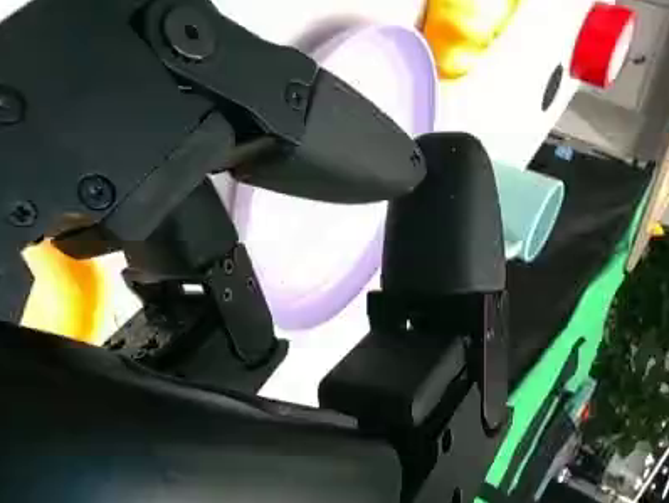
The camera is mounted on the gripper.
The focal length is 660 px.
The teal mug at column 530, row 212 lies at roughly 55.9 cm from the camera.
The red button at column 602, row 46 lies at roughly 75.6 cm from the camera.
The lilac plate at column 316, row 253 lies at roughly 44.8 cm from the camera.
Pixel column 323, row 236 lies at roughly 44.7 cm from the camera.
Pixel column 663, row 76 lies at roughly 208.2 cm from the camera.
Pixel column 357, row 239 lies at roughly 48.1 cm from the camera.
